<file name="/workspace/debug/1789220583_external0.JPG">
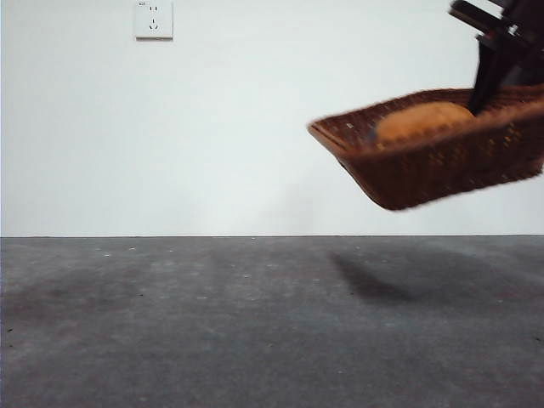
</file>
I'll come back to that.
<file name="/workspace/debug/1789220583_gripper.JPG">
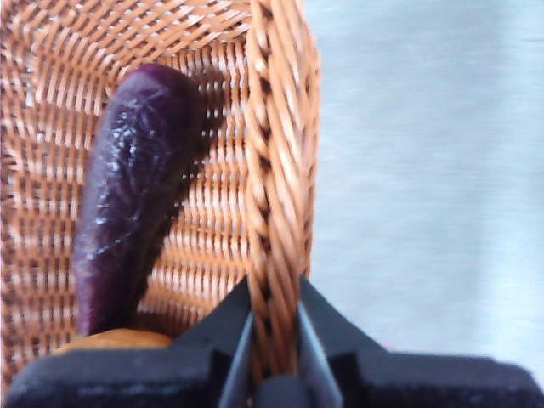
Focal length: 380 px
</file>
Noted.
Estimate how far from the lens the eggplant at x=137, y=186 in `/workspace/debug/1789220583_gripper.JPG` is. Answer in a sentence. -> The eggplant at x=137, y=186 in `/workspace/debug/1789220583_gripper.JPG` sits about 19.0 cm away.
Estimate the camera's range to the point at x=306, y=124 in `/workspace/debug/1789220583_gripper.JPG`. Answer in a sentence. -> That's 10.6 cm.
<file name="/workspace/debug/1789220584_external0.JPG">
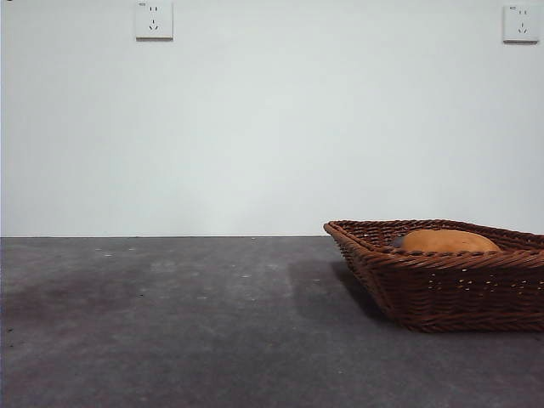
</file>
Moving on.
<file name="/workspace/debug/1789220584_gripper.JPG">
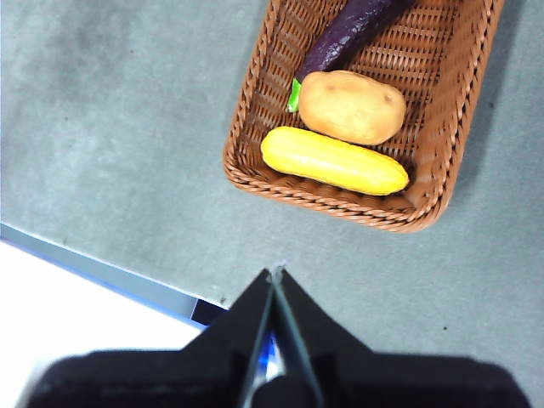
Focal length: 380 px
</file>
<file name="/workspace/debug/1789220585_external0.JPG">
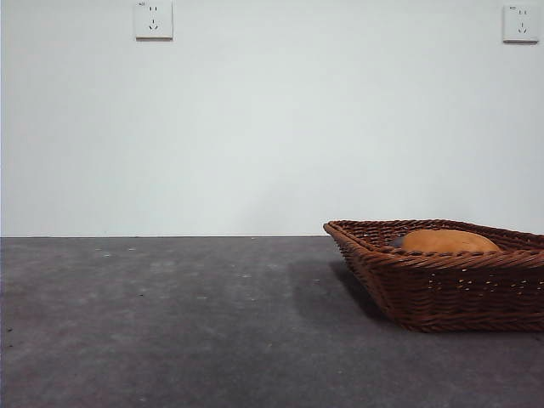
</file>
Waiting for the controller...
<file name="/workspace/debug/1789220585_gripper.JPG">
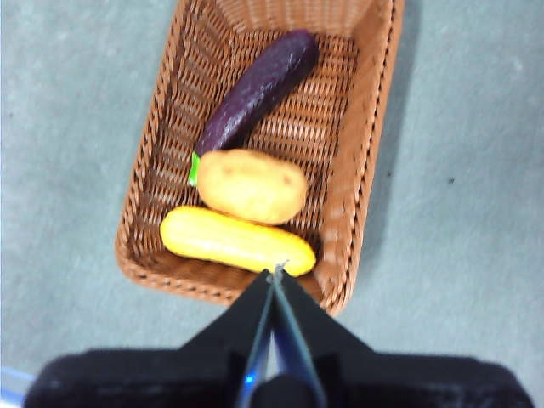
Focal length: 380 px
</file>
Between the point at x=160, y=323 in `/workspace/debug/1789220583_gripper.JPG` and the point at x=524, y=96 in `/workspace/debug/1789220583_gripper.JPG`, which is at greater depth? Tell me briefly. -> Probably the point at x=524, y=96 in `/workspace/debug/1789220583_gripper.JPG`.
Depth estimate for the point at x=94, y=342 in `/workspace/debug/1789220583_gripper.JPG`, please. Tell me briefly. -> 19.5 cm, roughly.
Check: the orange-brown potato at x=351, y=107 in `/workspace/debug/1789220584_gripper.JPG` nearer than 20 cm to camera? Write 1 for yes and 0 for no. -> 0
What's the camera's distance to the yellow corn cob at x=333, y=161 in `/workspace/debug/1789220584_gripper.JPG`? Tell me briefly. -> Depth: 32.4 cm.
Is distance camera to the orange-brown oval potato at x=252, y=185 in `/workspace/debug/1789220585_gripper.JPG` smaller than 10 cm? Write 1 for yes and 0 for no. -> 0
